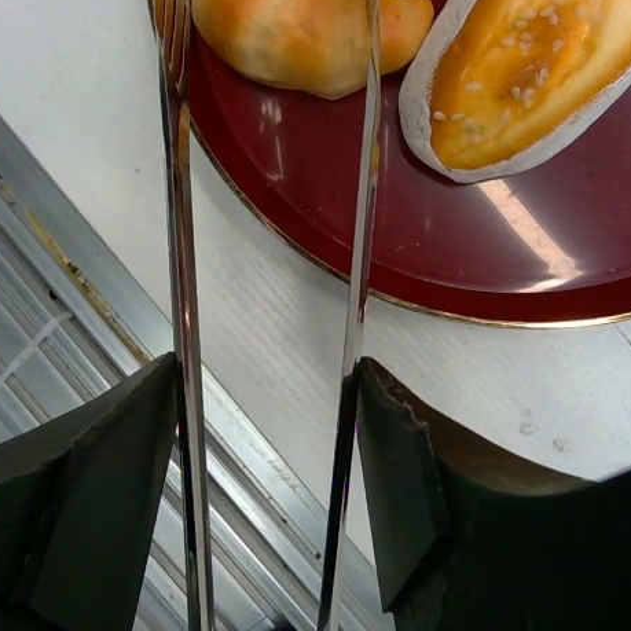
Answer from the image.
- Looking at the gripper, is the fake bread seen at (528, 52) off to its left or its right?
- right
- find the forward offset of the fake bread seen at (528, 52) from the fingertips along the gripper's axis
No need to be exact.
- 0.10 m
